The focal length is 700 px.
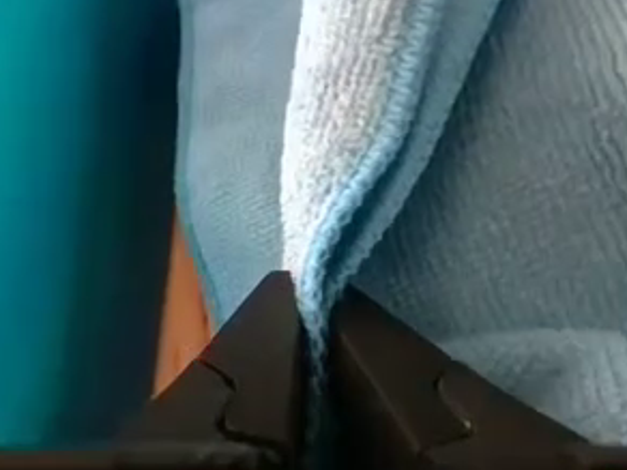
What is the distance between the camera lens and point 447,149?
0.406 ft

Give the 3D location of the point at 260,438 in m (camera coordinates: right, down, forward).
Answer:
(-0.005, 0.017, 0.059)

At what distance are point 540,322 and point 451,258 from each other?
1.7cm

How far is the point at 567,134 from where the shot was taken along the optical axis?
0.378 ft

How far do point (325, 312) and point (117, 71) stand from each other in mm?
114

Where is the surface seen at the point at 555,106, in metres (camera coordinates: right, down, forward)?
(0.039, -0.021, 0.116)

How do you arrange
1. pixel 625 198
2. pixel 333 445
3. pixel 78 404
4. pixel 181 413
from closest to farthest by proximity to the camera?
pixel 181 413, pixel 333 445, pixel 625 198, pixel 78 404

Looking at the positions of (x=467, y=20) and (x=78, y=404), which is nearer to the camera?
(x=467, y=20)

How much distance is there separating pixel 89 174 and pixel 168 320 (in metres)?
0.04

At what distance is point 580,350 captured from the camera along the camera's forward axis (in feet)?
0.36

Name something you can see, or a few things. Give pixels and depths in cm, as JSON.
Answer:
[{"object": "teal bin", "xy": [63, 157], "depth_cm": 16.1}]

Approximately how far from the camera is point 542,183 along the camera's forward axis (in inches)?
4.59

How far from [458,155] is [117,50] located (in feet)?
0.33

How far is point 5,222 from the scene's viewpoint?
0.15 meters

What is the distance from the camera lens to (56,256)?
159 mm

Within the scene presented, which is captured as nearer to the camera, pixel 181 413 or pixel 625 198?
pixel 181 413

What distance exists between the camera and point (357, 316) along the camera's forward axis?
88mm

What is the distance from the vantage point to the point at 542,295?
4.57 inches
